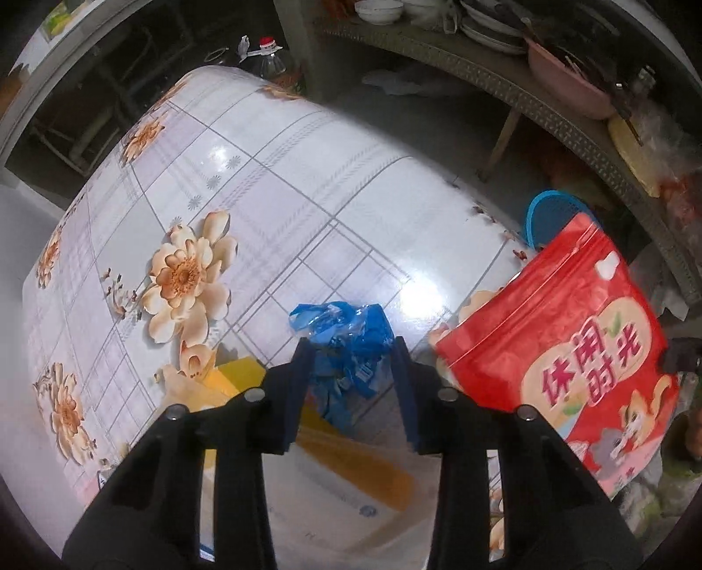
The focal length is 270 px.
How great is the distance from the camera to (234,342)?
0.157 m

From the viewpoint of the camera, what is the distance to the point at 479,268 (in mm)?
153

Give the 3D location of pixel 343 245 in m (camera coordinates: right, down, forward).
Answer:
(-0.005, -0.021, 0.167)

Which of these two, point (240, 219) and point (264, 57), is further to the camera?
point (264, 57)

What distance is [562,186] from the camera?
0.534 metres

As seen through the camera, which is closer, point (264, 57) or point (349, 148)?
point (349, 148)

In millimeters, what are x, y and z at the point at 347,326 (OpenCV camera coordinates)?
(-2, 21, 120)

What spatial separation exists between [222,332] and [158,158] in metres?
0.227

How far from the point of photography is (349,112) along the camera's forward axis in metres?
0.817

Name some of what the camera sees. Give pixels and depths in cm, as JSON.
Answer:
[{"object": "table", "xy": [272, 184], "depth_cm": 18.8}, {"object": "crumpled blue wrapper", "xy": [345, 338], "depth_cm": 11.8}]

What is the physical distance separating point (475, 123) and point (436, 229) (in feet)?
2.857

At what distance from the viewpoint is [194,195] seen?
197 millimetres

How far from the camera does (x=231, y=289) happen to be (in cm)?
16.8

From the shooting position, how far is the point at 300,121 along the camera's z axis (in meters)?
0.207

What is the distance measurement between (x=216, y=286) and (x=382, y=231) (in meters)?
0.118

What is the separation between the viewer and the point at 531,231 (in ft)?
1.390

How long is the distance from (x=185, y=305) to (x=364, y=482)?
16.3 centimetres
